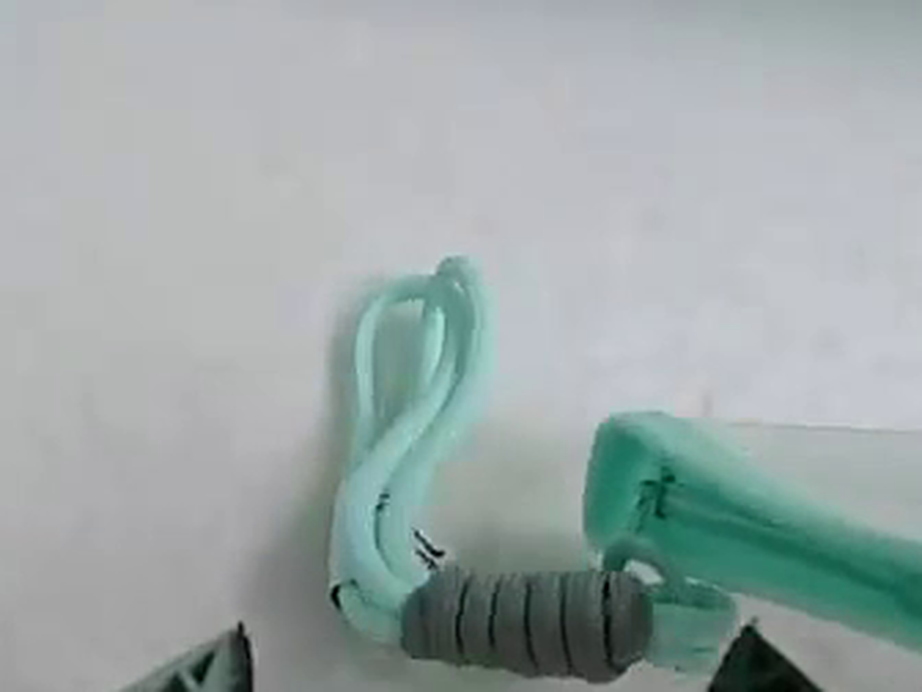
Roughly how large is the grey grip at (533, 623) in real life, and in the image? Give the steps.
Physical span ≈ 3.7 cm
Opposite edges: (401, 619), (651, 627)
Apparent span = √((651 − 401)² + (627 − 619)²) = 250 px
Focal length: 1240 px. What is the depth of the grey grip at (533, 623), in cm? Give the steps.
Depth = focal length × physical span / apparent span = 1240 × 3.7 / 250 = 18.4 cm
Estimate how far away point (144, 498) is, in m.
0.213
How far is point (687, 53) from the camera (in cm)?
27.6
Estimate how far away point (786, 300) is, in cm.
25.3
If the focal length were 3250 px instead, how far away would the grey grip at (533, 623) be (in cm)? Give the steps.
Depth = focal length × physical span / apparent span = 3250 × 3.7 / 250 = 48.1 cm
